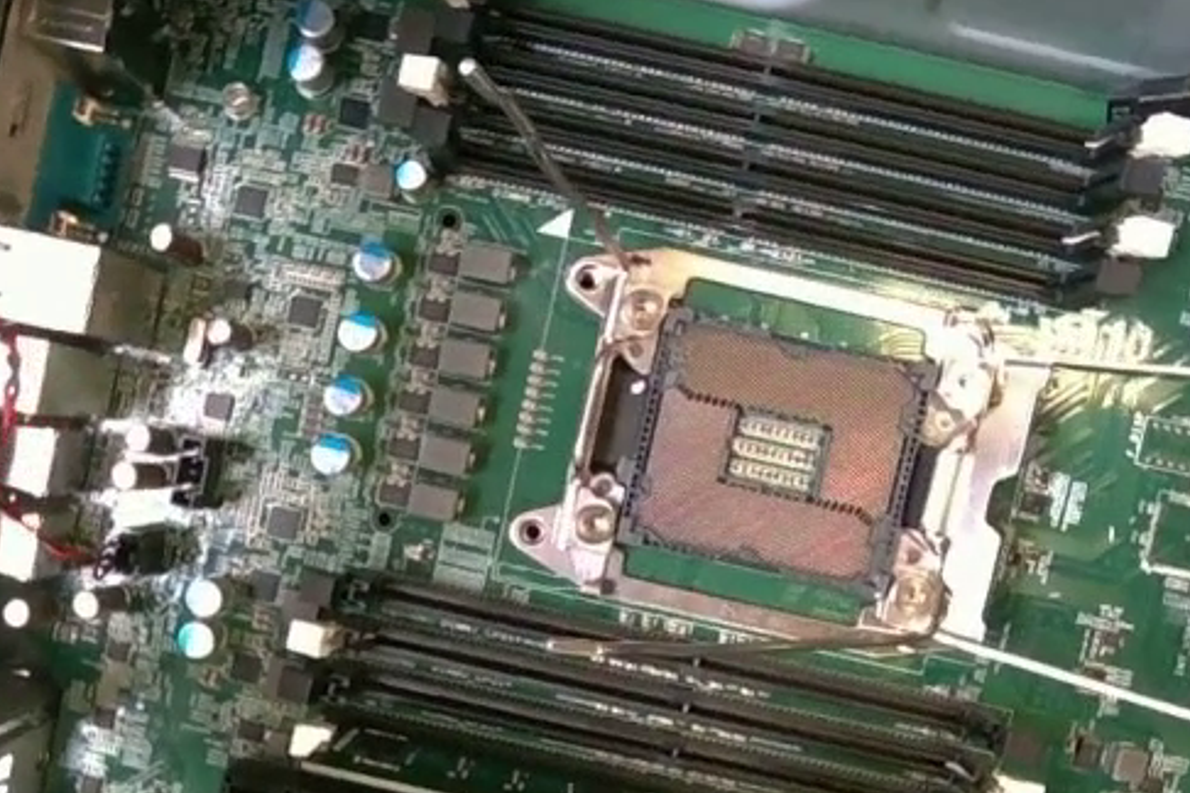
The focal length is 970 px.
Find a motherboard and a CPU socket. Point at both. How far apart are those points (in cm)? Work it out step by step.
Motherboard: at (801, 522), depth ~ 20.8 cm
CPU socket: at (748, 444), depth ~ 20.9 cm
Offset in the image plane ~ 2.0 cm
Depth offset = 20.9 - 20.8 = 0.1 cm
Straight-line distance = sqrt(offset in the image plane**2 + depth offset**2) = sqrt(2.0**2 + 0.1**2) = 2.0 cm
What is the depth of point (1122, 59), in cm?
19.4
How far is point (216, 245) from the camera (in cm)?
21.0
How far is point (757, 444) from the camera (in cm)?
20.9
